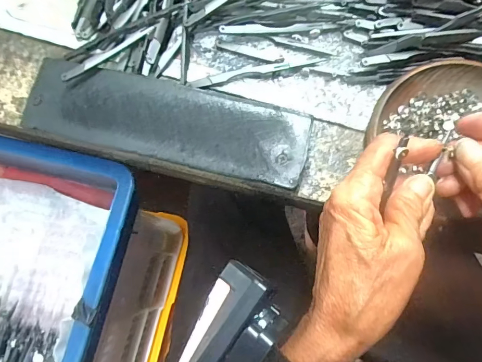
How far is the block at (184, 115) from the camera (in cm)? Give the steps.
Opposite edges: (30, 89), (307, 154)
True size ≈ 21.2 cm
Apparent size = √((307 - 30)² + (154 - 89)²) = 285 px
Focal length ≈ 370 px
Distance from the camera = focal length × true size / apparent size = 370 × 21.2 / 285 = 27.5 cm
